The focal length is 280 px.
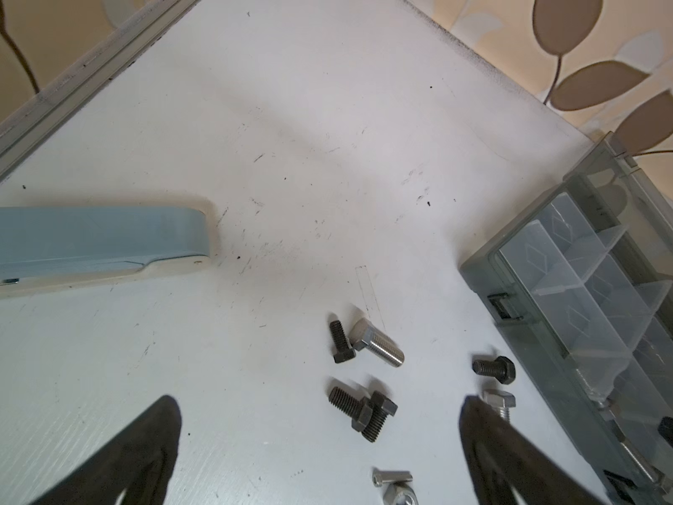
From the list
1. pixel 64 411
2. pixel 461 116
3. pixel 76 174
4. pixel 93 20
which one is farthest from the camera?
pixel 461 116

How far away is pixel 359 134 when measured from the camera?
1.063ft

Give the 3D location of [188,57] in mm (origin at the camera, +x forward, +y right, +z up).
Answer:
(280, -152, 187)

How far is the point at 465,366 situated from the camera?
289 mm

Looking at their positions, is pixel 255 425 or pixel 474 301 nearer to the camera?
pixel 255 425

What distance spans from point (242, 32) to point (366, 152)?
188 millimetres

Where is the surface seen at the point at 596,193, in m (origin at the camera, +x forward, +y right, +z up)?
(0.354, 0.310, 0.066)

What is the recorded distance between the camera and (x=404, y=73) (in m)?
0.376

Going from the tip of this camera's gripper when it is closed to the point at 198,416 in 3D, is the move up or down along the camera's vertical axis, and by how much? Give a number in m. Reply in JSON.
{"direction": "down", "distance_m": 0.063}

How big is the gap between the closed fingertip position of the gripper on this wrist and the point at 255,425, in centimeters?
15.4

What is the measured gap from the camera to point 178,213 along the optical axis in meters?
0.194

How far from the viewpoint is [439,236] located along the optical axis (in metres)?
0.321

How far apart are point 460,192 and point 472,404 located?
0.992 feet

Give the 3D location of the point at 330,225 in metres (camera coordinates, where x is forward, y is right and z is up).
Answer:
(0.282, -0.007, 0.025)

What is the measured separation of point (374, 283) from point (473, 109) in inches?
11.35

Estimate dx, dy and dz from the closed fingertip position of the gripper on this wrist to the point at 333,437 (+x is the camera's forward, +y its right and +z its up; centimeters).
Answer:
(13.8, 0.3, -9.1)

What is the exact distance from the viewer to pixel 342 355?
0.793ft

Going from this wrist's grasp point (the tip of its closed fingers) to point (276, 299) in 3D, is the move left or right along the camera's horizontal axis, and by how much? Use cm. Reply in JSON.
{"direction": "left", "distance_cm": 4.7}

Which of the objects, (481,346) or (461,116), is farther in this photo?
(461,116)

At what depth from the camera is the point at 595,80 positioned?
437mm

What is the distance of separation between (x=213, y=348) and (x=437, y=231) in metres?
0.252

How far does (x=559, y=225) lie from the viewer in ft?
1.105

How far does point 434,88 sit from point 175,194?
1.137 feet

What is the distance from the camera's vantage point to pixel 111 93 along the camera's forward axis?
246mm

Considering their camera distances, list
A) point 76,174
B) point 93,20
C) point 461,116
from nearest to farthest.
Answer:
point 76,174, point 93,20, point 461,116

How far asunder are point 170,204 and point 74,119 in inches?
4.19
